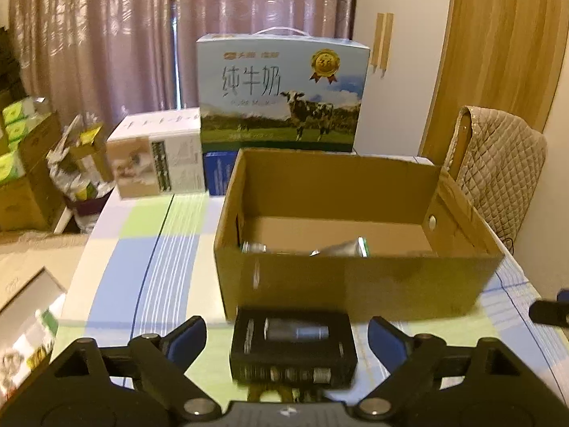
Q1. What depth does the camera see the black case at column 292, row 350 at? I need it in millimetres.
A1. Around 285 millimetres.

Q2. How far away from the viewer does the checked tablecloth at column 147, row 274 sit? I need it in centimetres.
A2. Around 40.8 centimetres.

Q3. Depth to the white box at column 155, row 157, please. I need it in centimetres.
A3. Around 48.9 centimetres.

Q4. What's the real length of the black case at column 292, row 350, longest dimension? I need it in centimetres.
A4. Around 12.6 centimetres.

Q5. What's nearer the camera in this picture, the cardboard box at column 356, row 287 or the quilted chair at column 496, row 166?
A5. The cardboard box.

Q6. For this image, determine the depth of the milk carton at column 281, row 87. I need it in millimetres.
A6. Around 429 millimetres.

